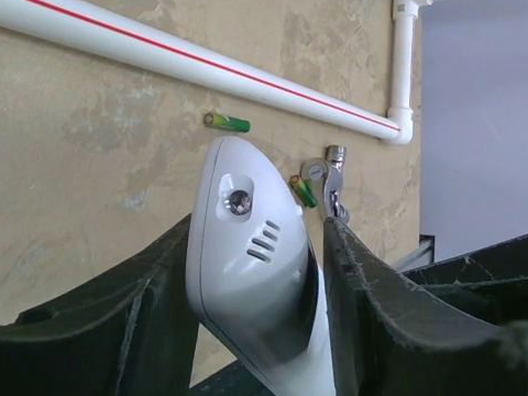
Operator: Tell me the sideways offset of the red-striped pipe at (92,23) relative to the end effector. In inches, please.
Robot: left: 3.7
Operator: how far do I still have to push forward to be even with the red-striped pipe at (92,23)
In inches, please. Number only.
Robot: 5.0
